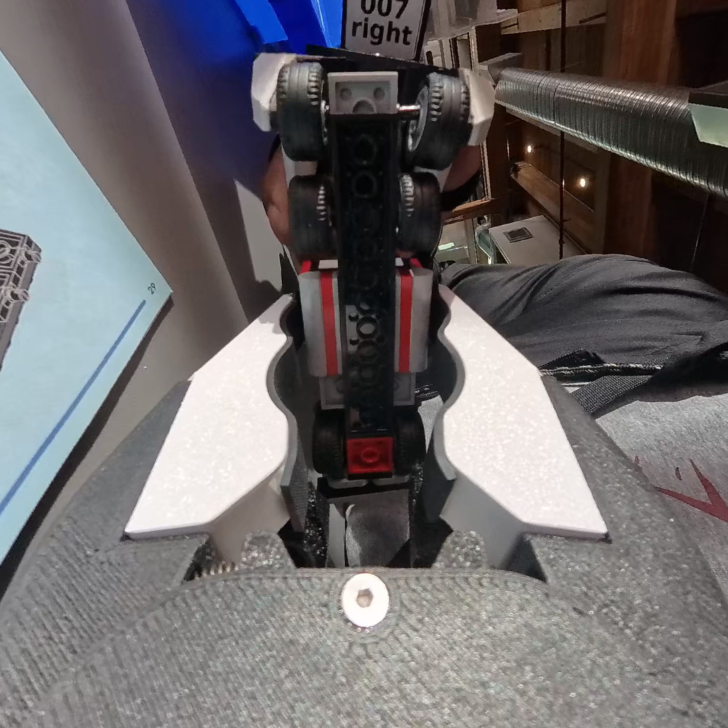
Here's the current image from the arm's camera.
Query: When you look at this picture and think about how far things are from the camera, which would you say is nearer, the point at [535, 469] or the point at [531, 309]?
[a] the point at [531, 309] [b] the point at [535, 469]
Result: b
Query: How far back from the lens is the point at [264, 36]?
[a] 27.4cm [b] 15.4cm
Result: a
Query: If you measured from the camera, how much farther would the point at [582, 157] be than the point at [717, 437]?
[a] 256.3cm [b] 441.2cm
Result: b
